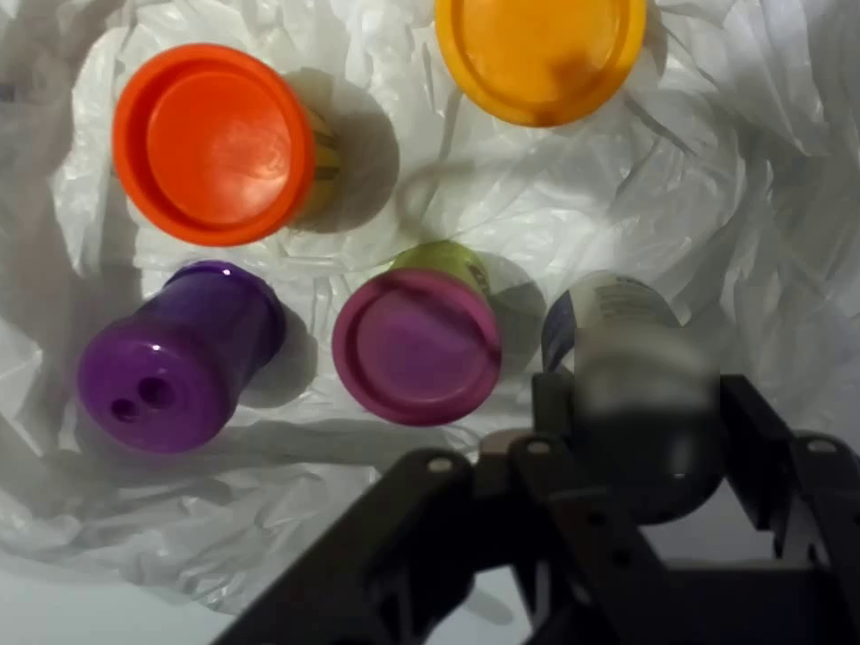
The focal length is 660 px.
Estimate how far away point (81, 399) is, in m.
0.200
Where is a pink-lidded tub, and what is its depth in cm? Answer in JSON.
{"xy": [417, 344], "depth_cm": 19.9}
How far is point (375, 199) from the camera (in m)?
0.224
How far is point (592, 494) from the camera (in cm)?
10.3
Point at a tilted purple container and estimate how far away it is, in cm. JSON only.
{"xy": [184, 358], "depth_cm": 19.5}
